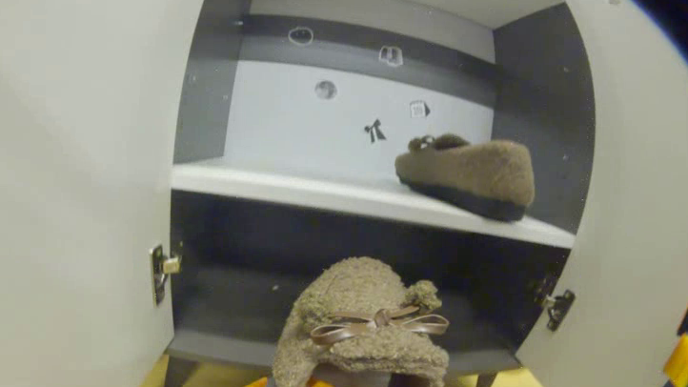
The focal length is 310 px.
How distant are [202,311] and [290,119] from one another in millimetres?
389

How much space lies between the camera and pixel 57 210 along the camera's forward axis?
10.3 centimetres

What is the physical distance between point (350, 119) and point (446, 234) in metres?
0.296

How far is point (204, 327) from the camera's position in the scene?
301 millimetres

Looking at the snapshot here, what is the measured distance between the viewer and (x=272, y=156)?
53.4 cm

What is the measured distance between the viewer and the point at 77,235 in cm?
12.1

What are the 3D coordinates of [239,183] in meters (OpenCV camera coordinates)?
(-0.084, -0.010, 0.238)

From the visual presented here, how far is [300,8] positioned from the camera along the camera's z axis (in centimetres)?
49.9

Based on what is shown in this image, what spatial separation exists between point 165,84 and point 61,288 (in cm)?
19.4

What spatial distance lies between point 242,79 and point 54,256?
19.28 inches

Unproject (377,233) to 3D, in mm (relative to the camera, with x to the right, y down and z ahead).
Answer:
(61, 77, 532)

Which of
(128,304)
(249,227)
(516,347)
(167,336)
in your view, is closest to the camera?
(128,304)

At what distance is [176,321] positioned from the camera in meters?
0.295

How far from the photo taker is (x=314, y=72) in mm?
523

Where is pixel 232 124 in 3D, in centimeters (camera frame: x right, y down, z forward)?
(-19.4, -14.7, 51.4)

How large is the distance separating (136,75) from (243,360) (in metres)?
0.323

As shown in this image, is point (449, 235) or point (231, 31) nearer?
point (231, 31)

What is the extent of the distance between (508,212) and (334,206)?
0.554ft

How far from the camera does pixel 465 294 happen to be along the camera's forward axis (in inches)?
20.44

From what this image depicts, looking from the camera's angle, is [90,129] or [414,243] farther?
[414,243]

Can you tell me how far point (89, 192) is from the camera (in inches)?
5.14

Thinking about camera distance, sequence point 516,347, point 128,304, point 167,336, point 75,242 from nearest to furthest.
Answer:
1. point 75,242
2. point 128,304
3. point 167,336
4. point 516,347

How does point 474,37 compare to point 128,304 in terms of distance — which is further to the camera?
point 474,37
